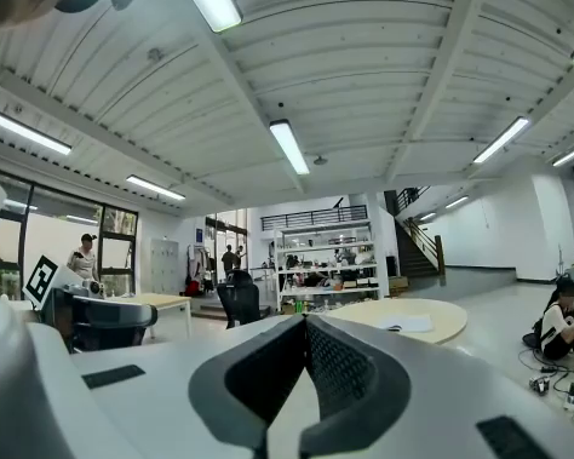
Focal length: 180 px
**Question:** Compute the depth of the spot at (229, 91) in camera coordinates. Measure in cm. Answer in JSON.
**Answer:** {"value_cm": 158.7}

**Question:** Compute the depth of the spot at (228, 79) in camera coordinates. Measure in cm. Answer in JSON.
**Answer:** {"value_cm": 128.5}

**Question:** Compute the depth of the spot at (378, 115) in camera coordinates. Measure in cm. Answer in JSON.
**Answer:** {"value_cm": 191.3}

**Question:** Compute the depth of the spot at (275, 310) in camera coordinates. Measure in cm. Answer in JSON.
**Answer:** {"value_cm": 396.8}

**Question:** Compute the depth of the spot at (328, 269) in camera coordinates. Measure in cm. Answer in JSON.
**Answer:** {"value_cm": 328.7}

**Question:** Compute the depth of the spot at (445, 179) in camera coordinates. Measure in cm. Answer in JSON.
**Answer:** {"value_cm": 323.7}

